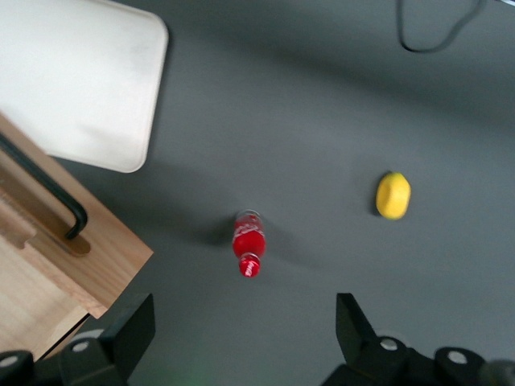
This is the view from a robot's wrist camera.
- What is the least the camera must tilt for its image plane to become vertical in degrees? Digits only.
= 76
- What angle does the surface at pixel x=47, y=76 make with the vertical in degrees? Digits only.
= 90
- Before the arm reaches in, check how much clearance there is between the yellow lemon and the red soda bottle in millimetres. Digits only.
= 214
